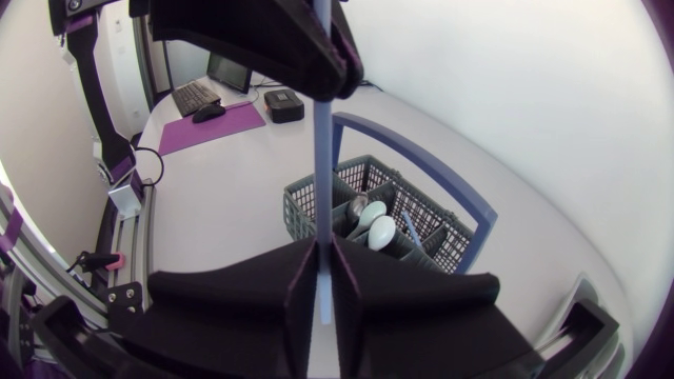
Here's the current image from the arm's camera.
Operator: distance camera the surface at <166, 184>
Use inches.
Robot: 18.8 inches
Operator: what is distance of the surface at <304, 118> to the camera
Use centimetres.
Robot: 74.2 centimetres
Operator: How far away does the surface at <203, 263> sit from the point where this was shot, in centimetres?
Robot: 33.2 centimetres
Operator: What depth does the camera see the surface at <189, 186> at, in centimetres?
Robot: 47.6 centimetres
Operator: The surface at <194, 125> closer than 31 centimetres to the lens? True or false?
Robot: false
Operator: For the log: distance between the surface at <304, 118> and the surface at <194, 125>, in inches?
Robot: 15.0 inches
